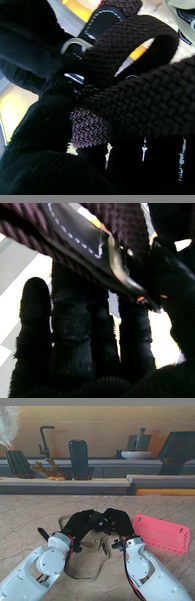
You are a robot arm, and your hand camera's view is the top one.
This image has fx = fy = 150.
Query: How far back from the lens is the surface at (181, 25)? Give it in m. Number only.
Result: 0.221
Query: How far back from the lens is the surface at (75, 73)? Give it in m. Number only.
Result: 0.113
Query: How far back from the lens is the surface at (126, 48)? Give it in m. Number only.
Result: 0.097
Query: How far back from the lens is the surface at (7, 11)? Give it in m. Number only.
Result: 0.120
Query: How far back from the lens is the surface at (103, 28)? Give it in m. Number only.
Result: 0.134
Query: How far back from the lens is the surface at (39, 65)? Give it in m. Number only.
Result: 0.112
